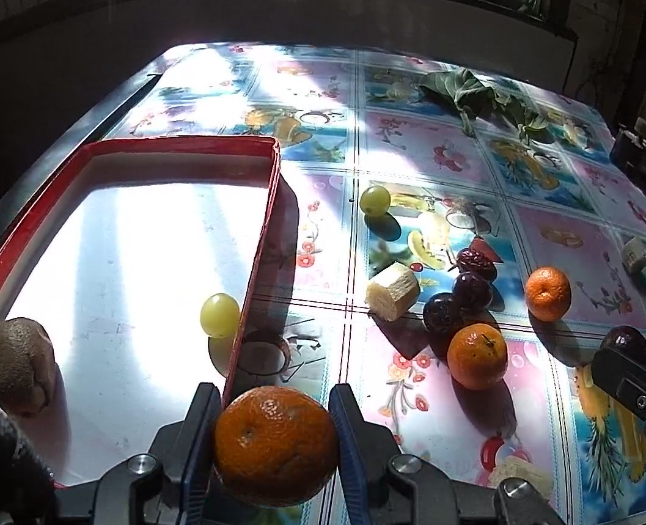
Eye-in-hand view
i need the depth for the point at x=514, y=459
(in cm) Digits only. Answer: 15
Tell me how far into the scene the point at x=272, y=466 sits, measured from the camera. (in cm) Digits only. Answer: 9
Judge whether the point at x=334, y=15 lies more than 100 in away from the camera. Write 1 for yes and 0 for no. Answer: 0
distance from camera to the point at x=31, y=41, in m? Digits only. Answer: 1.03
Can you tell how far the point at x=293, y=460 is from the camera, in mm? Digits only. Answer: 87
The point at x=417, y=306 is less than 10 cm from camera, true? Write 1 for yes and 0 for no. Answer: 0
